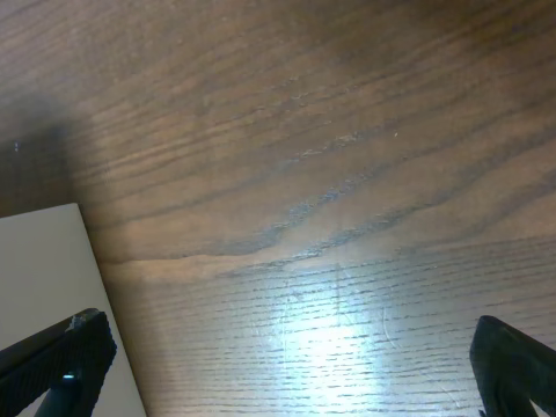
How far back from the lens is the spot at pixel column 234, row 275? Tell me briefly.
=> The distance between the lens and the spot at pixel column 234, row 275 is 23.0 cm.
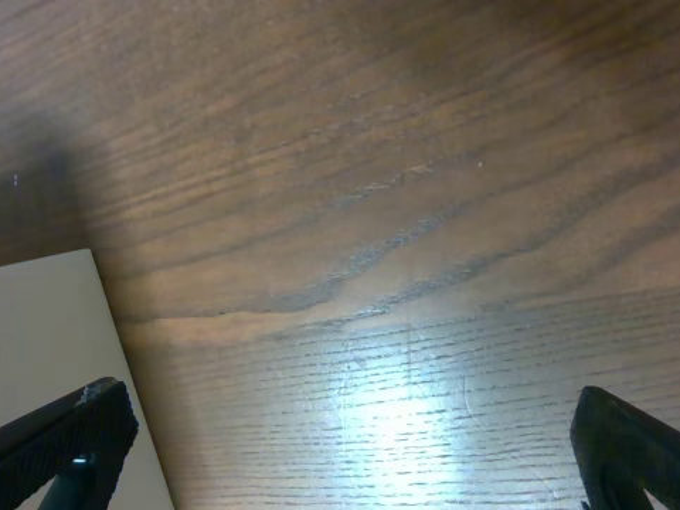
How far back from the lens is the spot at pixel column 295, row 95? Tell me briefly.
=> The distance between the lens and the spot at pixel column 295, row 95 is 20.5 cm.
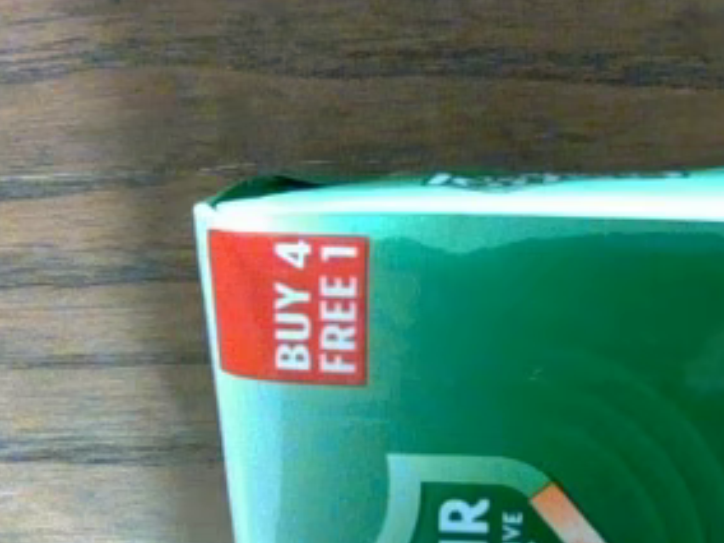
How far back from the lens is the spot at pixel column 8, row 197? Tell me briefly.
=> The distance between the lens and the spot at pixel column 8, row 197 is 9.7 cm.
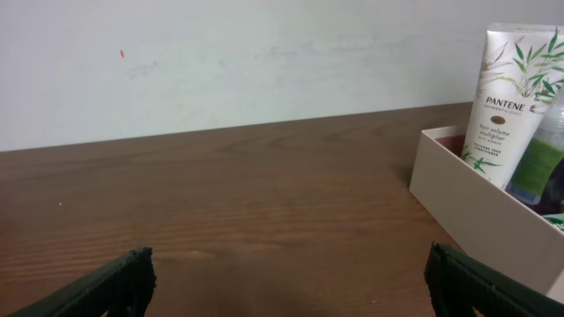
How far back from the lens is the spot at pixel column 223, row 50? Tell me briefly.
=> The distance between the lens and the spot at pixel column 223, row 50 is 53.5 cm.
